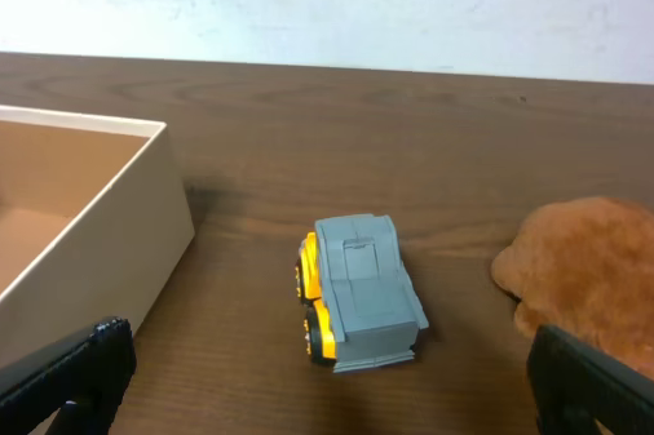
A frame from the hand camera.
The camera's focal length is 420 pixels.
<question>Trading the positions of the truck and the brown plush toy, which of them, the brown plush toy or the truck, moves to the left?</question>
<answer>The brown plush toy.</answer>
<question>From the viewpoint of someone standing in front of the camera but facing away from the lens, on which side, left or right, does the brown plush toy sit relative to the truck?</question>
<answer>Right.</answer>
